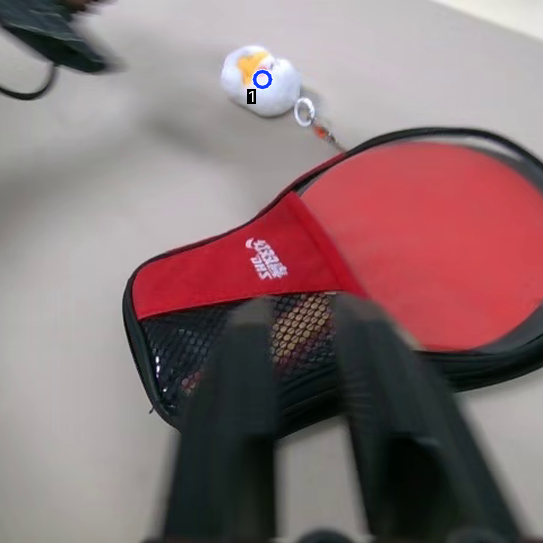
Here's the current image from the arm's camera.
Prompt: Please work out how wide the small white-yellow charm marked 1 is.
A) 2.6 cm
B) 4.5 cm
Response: B)

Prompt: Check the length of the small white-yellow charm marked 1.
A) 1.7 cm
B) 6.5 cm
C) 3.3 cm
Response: B)

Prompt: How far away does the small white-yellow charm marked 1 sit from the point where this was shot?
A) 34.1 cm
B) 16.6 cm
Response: A)

